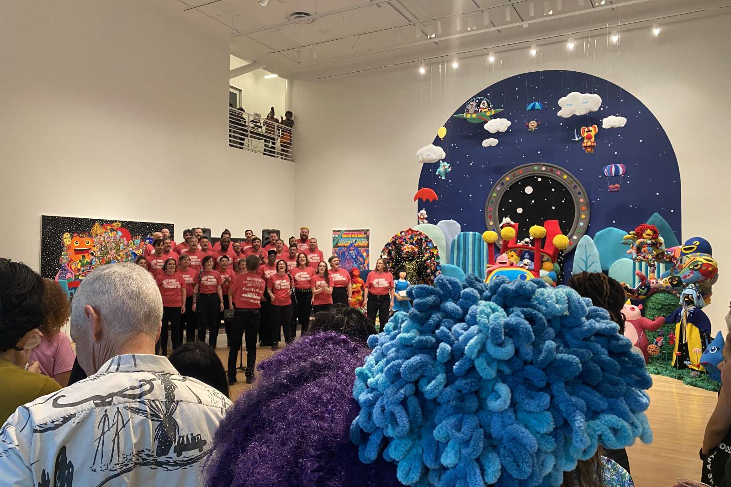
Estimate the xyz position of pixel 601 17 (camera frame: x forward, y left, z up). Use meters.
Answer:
(9.04, -4.14, 3.98)

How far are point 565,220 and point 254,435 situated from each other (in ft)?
30.8

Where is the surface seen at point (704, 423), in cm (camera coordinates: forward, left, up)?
(448, -296, -157)

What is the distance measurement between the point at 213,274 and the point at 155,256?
3.13ft

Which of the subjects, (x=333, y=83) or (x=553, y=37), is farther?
(x=333, y=83)

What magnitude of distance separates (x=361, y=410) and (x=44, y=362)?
199cm

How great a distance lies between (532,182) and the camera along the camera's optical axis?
9492mm

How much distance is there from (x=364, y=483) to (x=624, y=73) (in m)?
10.1

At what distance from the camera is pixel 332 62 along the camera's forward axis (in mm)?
11531

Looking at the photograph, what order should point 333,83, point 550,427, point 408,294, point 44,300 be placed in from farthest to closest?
1. point 333,83
2. point 44,300
3. point 408,294
4. point 550,427

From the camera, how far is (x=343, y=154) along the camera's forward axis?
11633 millimetres

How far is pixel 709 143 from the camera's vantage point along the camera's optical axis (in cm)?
835

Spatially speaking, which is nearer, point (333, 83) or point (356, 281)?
point (356, 281)

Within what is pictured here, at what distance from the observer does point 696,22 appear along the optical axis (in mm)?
8461

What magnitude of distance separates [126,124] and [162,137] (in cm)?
69

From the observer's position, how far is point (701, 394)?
5.48 meters

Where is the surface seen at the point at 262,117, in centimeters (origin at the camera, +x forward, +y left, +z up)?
(1230, 247, 303)

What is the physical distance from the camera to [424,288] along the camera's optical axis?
0.55m

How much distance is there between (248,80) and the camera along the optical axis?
12039 millimetres

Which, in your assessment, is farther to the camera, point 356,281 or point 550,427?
point 356,281

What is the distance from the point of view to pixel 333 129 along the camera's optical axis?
465 inches

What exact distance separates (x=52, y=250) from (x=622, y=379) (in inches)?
322

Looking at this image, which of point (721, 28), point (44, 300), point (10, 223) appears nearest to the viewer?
point (44, 300)
